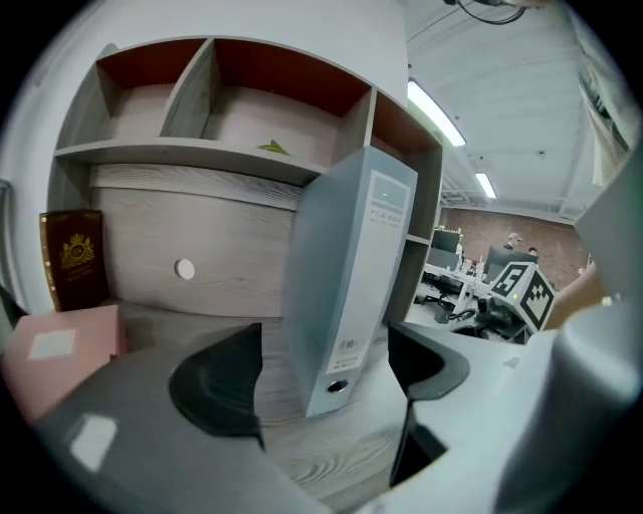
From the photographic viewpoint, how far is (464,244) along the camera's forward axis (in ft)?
11.292

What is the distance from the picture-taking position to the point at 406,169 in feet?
0.353

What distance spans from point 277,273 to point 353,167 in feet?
0.985

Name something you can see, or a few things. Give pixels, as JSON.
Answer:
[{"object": "dark red book", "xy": [71, 255]}]

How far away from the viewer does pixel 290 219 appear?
33.1 cm

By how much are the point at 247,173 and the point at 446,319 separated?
2.563 metres

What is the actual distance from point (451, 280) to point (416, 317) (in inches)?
37.08

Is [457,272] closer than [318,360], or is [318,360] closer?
[318,360]

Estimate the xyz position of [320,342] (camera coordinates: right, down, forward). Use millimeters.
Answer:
(-2, 87, 135)

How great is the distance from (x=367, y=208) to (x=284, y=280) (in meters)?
0.302

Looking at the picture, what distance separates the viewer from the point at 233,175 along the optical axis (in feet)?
0.810

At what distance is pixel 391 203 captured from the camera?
4.31 inches

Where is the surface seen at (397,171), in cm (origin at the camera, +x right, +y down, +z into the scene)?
(5.9, -6.6, 10.5)

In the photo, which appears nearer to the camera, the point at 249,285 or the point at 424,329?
the point at 424,329

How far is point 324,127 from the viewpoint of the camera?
307 millimetres

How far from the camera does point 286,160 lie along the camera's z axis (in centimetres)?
18.1

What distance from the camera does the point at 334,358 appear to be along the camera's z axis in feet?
0.426

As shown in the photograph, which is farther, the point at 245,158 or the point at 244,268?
the point at 244,268
